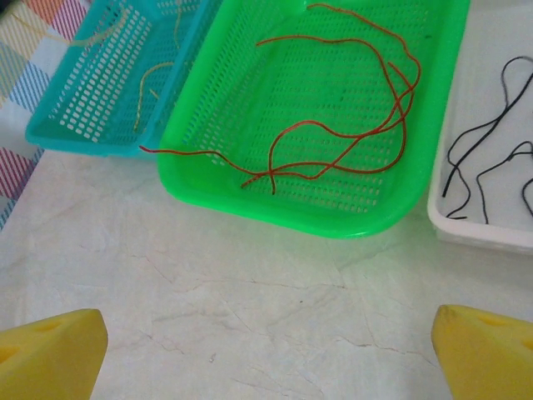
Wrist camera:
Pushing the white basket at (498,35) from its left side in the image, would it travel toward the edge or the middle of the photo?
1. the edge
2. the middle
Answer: 1. the edge
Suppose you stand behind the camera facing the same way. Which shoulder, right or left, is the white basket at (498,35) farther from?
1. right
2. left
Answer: 2. left
